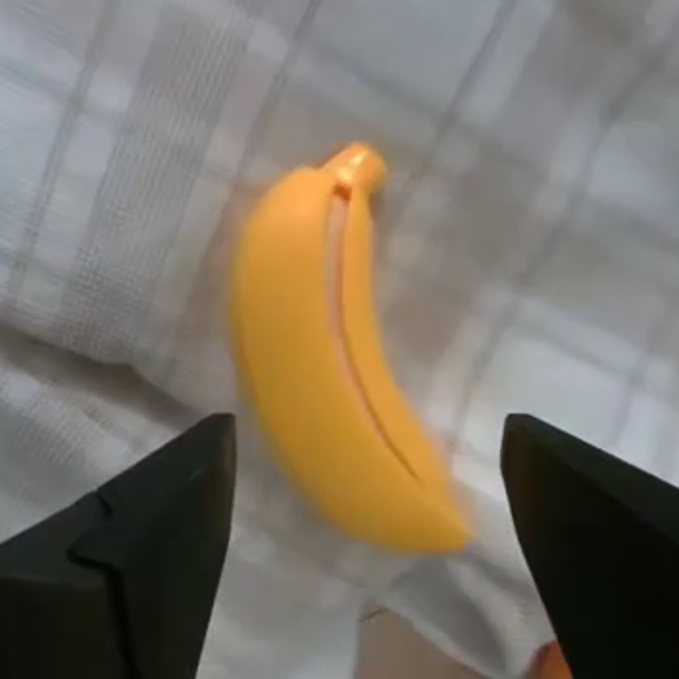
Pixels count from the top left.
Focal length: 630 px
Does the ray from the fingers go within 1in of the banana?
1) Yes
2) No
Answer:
1) Yes
